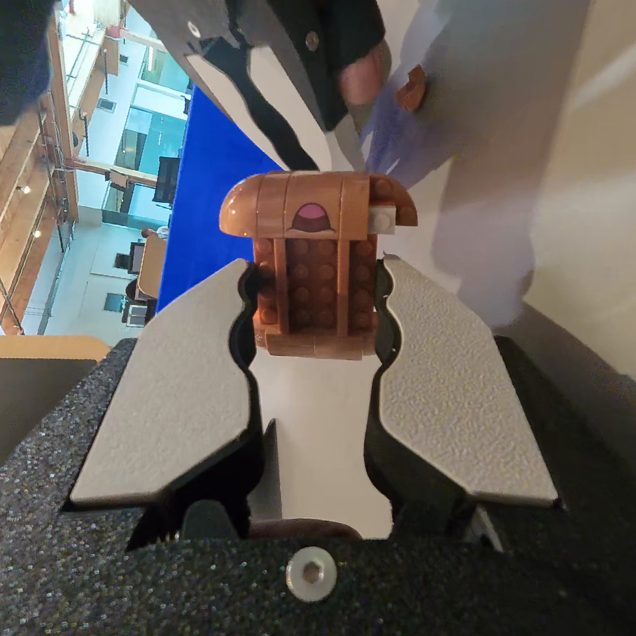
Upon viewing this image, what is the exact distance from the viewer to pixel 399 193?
124 mm

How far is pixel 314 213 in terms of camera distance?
0.118 m

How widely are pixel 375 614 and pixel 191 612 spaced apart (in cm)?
2.1

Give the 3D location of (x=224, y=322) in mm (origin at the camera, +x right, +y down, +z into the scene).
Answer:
(-22, 0, 98)

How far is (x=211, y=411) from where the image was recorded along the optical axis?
0.077 m

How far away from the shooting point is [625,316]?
100 mm

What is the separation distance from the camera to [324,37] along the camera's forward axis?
0.487 ft

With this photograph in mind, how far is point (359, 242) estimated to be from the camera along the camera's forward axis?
0.124m

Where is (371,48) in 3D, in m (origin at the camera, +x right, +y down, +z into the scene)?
(0.020, -0.104, 0.152)

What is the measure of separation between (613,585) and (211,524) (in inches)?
2.07

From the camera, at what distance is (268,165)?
281 mm

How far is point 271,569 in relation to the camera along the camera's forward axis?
52 millimetres

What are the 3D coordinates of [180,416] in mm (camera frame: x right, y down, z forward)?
(-25, 17, 76)

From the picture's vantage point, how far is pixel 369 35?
0.489 feet
